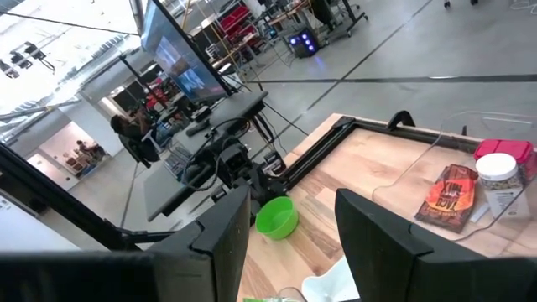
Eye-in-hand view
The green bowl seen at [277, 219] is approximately 11.2 cm in width.
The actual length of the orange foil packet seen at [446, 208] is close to 12.2 cm.
